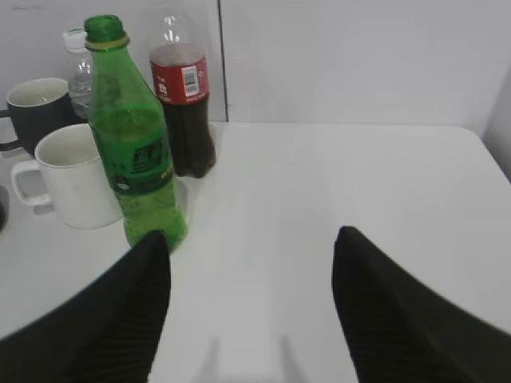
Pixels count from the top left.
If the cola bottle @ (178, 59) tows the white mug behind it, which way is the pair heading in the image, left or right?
Right.
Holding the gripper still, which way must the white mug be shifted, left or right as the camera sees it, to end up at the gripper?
Right.
